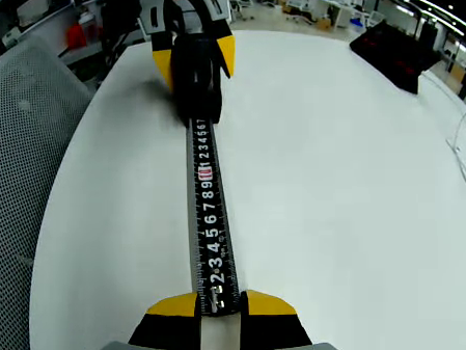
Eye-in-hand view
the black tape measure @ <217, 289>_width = 2.5 centimetres
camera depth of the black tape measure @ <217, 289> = 11.7 centimetres
